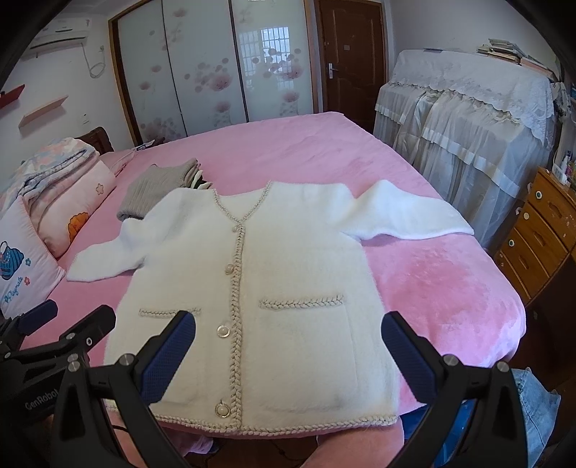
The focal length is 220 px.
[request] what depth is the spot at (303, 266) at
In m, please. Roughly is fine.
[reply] I'd estimate 0.42 m.
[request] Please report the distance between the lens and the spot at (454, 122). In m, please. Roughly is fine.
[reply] 0.78 m or so.
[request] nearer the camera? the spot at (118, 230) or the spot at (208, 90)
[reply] Going with the spot at (118, 230).
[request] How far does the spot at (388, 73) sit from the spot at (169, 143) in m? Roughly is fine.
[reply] It's about 2.76 m.
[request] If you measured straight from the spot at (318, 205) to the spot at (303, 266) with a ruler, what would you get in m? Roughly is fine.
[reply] They're about 0.19 m apart.
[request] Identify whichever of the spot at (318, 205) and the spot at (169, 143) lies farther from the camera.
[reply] That's the spot at (169, 143).
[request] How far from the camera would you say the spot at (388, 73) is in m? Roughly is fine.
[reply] About 2.01 m from the camera.
